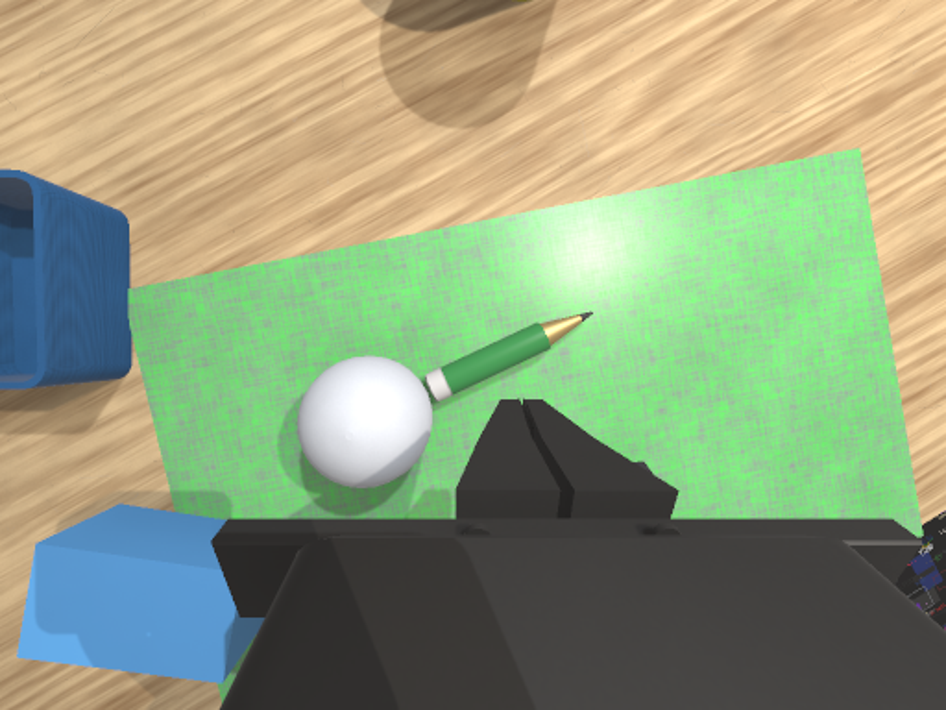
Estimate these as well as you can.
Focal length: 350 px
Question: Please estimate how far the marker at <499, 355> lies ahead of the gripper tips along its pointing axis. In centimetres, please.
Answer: It's 7.7cm.

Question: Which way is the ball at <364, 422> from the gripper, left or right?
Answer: Hmm, left.

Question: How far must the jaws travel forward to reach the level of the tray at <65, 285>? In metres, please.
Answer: Still 0.066m.

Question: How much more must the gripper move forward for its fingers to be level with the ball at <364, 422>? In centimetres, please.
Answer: Something like 2.0cm.

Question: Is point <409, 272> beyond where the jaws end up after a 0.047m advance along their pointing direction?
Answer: Yes

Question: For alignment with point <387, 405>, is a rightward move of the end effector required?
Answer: No

